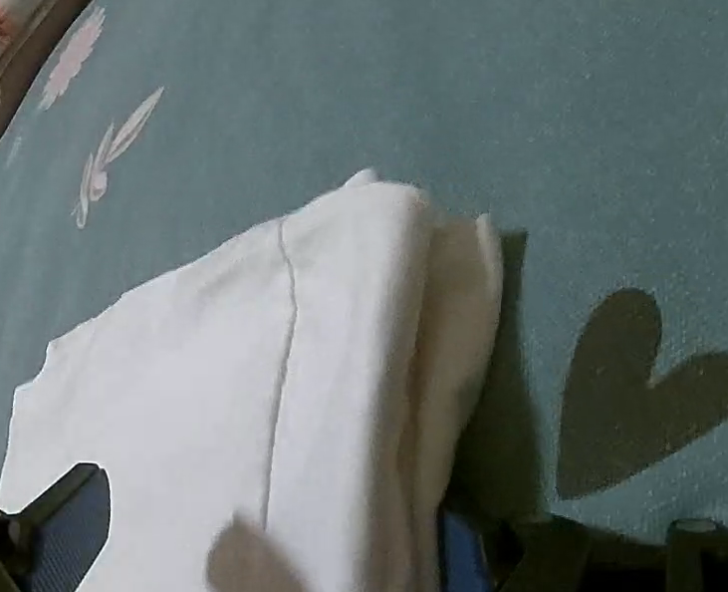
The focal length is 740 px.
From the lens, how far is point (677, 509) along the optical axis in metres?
0.11

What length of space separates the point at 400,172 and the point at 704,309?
0.340 ft

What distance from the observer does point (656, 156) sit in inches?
5.41

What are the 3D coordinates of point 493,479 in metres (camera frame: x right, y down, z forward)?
(0.024, 0.033, 0.130)

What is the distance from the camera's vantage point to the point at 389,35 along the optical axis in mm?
238

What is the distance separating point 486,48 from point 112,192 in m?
0.28

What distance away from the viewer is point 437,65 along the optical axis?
209 millimetres

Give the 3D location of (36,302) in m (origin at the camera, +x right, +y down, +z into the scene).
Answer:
(-0.212, 0.004, 0.448)

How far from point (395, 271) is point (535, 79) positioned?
73 millimetres

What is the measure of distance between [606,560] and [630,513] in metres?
0.03

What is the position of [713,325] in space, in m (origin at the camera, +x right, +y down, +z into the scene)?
(0.060, 0.005, 0.115)

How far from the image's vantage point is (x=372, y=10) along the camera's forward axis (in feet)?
0.84

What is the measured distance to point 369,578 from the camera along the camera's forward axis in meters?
0.12

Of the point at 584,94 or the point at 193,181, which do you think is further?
the point at 193,181

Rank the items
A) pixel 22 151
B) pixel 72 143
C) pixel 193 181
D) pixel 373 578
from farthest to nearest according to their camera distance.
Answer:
pixel 22 151
pixel 72 143
pixel 193 181
pixel 373 578

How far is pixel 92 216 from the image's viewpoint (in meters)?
0.42

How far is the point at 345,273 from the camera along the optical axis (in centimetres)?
14.4

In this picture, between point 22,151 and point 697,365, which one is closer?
point 697,365

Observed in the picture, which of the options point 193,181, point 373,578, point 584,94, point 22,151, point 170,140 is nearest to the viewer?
point 373,578

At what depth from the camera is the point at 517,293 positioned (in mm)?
143

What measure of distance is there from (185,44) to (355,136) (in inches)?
9.45

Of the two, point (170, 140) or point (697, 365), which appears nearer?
point (697, 365)

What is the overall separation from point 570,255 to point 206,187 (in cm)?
19.5
